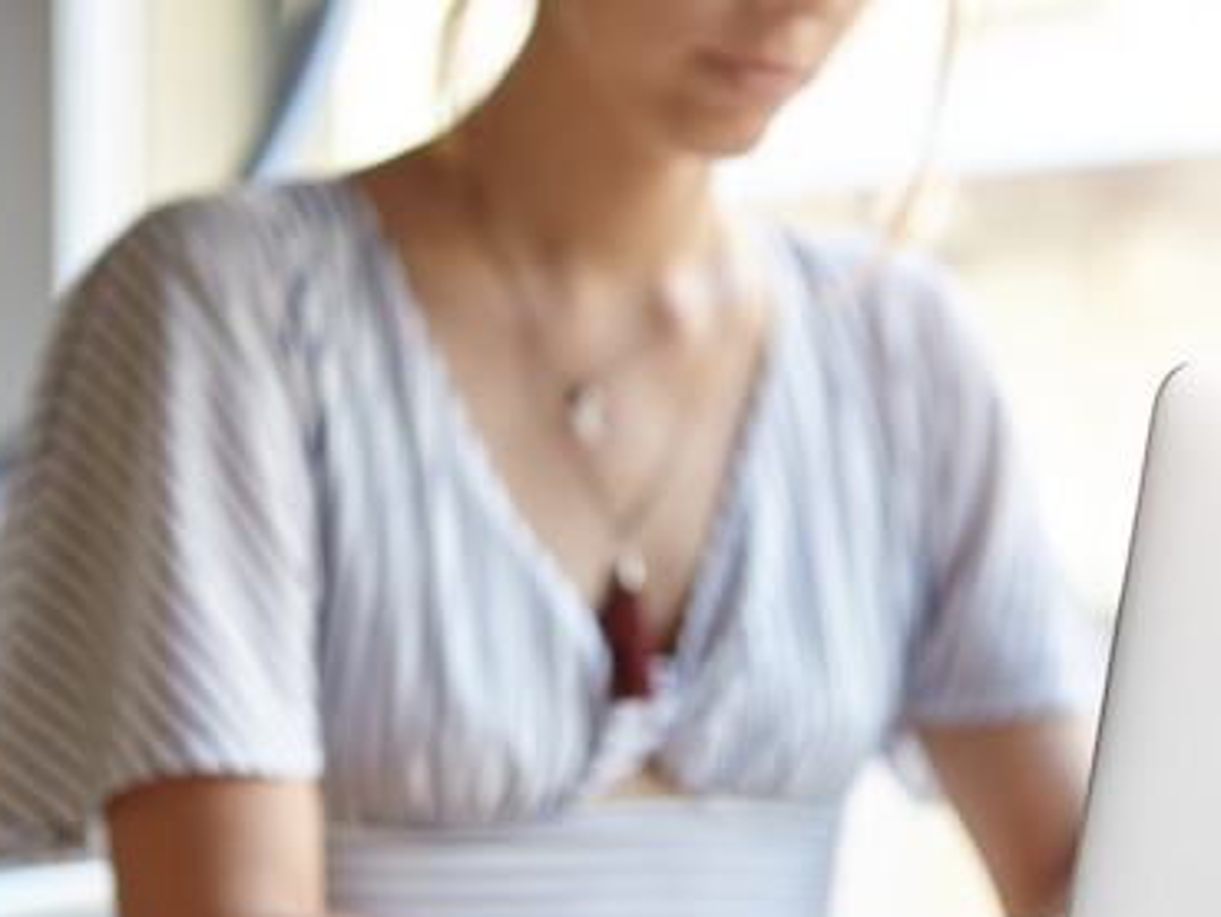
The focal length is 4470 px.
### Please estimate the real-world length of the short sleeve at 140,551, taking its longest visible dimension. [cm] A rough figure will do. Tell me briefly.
Tip to tip, the short sleeve at 140,551 measures about 26 cm.

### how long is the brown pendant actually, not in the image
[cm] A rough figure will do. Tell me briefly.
Along its longest axis, the brown pendant measures 6 cm.

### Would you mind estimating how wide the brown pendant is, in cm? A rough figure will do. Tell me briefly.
Side to side, the width of the brown pendant is about 2 cm.

